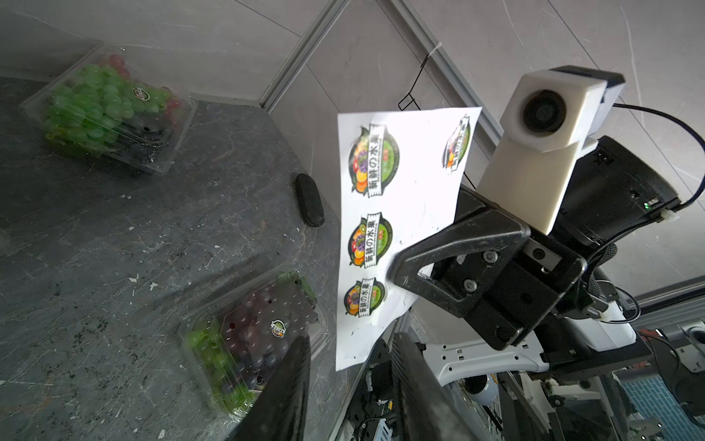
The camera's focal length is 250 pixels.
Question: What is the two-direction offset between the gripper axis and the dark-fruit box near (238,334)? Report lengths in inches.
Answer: Left: 6.0 inches / down: 7.9 inches.

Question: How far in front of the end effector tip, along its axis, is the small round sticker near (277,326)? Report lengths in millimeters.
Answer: 189 millimeters.

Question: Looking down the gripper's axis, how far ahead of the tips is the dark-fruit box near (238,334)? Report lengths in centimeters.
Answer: 16.3 centimeters.

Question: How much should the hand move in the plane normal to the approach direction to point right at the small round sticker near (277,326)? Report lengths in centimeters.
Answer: Left: 10.9 centimeters / down: 21.8 centimeters.

